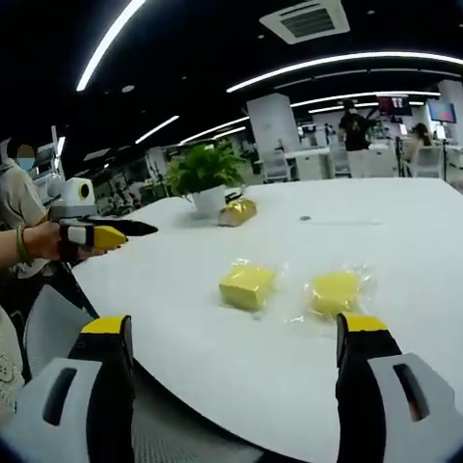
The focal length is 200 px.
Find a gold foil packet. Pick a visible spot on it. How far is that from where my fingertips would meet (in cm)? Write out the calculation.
Where the fingertips would meet: pixel (250, 311), depth ≈ 12.8 cm
Gold foil packet: pixel (237, 211), depth ≈ 73.4 cm
Forward = object depth - fingertip depth = 73.4 - 12.8 = 60.6 cm
Right of the fingertips ≈ 0.2 cm
Down from the fingertips ≈ -11.5 cm
Distance = sqrt(forward^2 + right^2 + down^2) = sqrt(60.6^2 + 0.2^2 + (-11.5)^2) = 61.7 cm
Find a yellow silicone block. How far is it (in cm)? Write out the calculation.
Pixel: (246, 286)
Edge pixels: (220, 280), (269, 292)
Apparent size = sqrt((269 - 220)^2 + (292 - 280)^2) = 50 px
Actual size ≈ 9.2 cm
Distance = focal length * actual size / apparent size = 200 * 9.2 / 50 = 36.8 cm
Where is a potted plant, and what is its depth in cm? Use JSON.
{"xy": [205, 171], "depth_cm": 81.9}
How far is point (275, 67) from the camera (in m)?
3.037
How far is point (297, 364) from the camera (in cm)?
21.3
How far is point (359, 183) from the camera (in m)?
0.864
